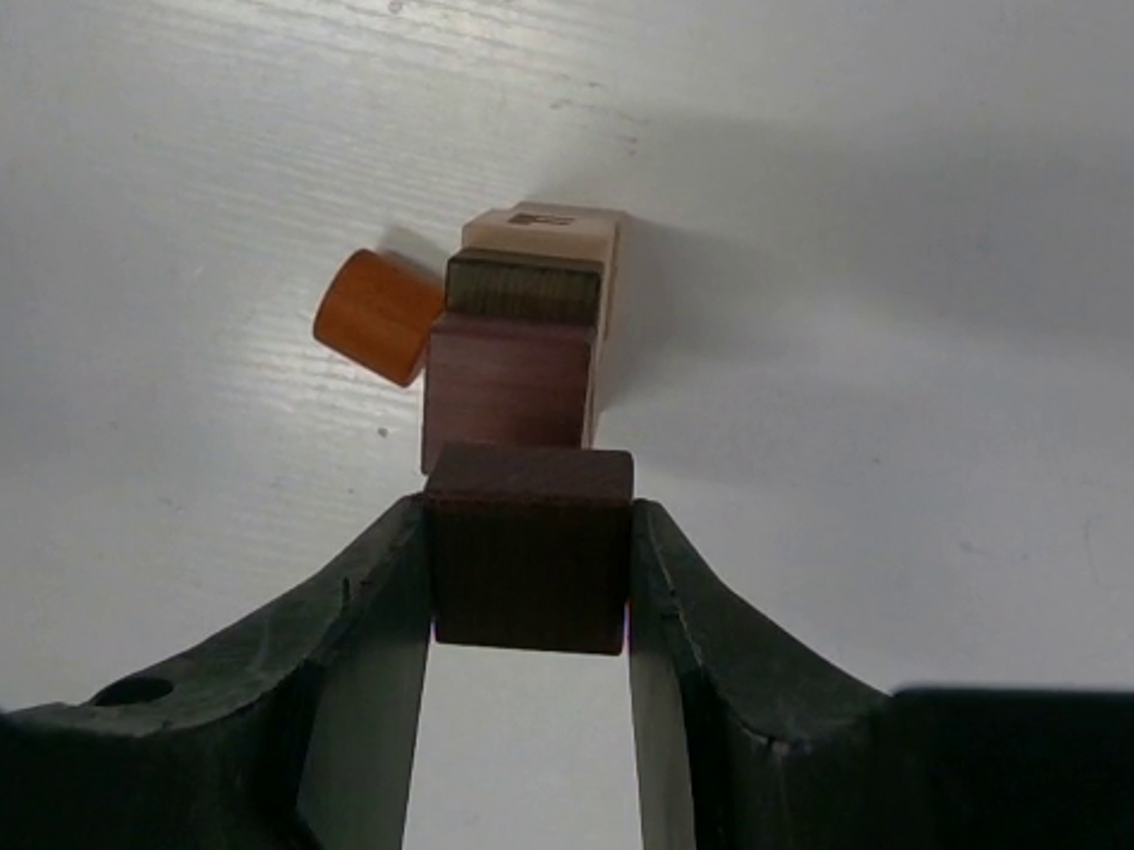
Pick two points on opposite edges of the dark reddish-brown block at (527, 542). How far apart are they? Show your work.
True span ≈ 3.2 cm
Edge pixels: (522, 647), (532, 448)
Apparent span = √((532 − 522)² + (647 − 448)²) = 199 px
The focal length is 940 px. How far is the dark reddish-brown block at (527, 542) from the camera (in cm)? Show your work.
Distance from the camera = focal length × true span / apparent span = 940 × 3.2 / 199 = 15.1 cm
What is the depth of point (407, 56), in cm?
25.6
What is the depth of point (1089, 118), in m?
0.243
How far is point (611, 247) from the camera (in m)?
0.206
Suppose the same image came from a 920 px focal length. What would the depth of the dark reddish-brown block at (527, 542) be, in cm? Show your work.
Distance from the camera = focal length × true span / apparent span = 920 × 3.2 / 199 = 14.8 cm
